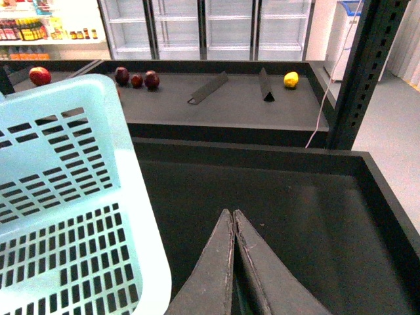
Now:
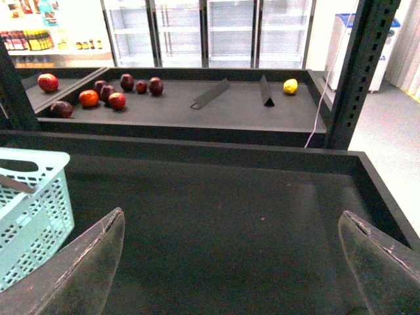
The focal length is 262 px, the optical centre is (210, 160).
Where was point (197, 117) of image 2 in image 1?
[195, 113]
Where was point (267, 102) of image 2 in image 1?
[267, 97]
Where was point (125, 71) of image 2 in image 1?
[119, 64]
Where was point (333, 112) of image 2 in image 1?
[336, 111]
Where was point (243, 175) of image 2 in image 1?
[242, 176]
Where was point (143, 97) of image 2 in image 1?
[138, 91]
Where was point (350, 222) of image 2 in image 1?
on the gripper
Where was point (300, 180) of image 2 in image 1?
[302, 182]
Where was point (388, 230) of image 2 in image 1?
[394, 238]
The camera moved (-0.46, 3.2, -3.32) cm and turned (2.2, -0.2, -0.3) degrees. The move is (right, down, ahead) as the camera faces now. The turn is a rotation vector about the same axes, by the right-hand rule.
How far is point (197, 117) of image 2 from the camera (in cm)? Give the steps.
In image 1: (195, 113)
Lens distortion: small
Without the rotation = (195, 113) rotated by (-2.2, 0.2, 0.3) degrees = (196, 123)
Parallax in y = 123 - 117 = 6 px, too small to triangulate
Depth by eye ≈ 111.0 cm
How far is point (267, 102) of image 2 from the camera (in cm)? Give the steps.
In image 1: (267, 97)
Lens distortion: small
Without the rotation = (267, 97) rotated by (-2.2, 0.2, 0.3) degrees = (268, 108)
Parallax in y = 108 - 102 = 6 px, too small to triangulate
Depth by eye ≈ 121.4 cm
